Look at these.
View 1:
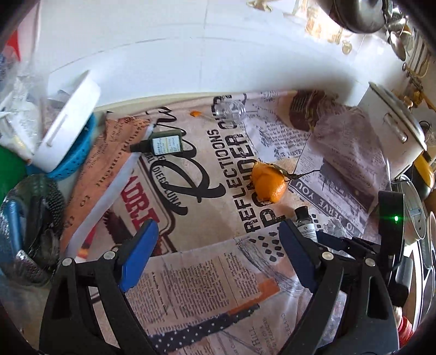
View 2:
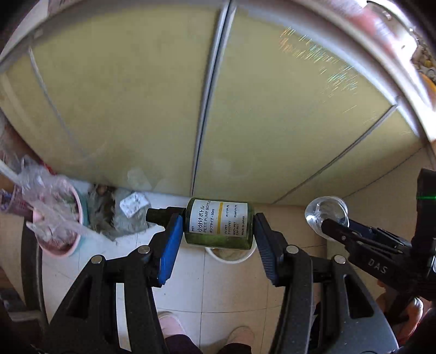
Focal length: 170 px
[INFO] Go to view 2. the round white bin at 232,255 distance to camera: 55.0 centimeters
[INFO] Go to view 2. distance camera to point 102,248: 52.8 centimeters
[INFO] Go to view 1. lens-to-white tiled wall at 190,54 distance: 24.6 centimeters
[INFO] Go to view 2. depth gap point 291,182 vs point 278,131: 20.1 centimeters
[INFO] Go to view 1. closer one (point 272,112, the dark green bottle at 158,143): The dark green bottle at 158,143
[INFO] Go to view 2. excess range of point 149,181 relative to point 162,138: 20.4 centimeters
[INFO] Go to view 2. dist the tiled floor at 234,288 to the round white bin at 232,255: 18.0 centimeters
